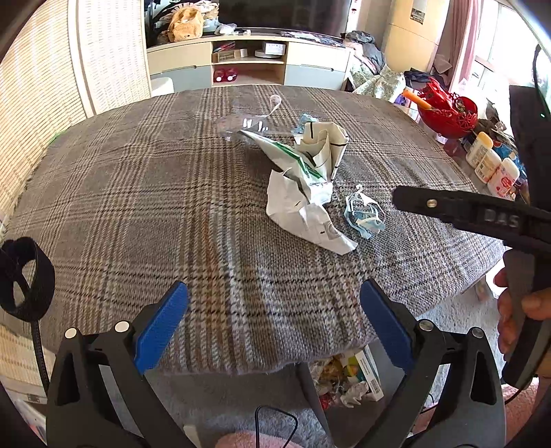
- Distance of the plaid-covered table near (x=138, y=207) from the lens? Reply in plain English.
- Roughly 0.198 m.
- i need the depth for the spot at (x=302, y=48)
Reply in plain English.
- The depth is 1.060 m.
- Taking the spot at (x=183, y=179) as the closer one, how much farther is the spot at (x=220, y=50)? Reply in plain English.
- By about 0.837 m.
